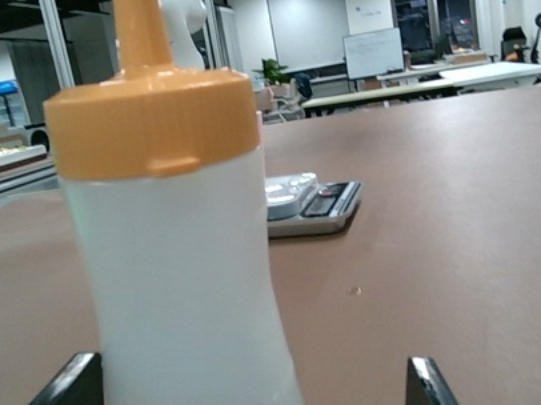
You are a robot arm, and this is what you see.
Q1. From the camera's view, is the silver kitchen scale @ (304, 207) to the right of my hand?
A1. Yes

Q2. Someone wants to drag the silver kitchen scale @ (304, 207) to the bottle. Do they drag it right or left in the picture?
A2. left

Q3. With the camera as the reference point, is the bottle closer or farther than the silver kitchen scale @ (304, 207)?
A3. closer

